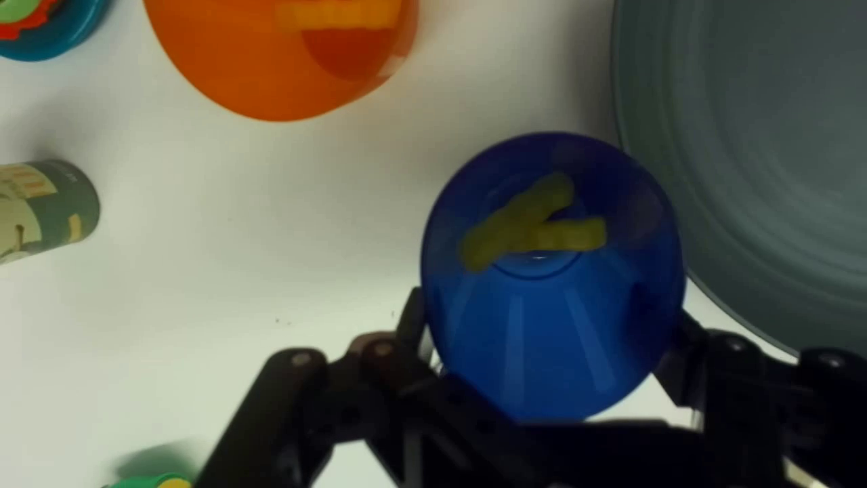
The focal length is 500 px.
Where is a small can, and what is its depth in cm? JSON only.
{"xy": [49, 202], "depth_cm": 22.5}
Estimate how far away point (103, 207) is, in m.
0.252
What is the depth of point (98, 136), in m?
0.242
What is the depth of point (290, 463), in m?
0.087
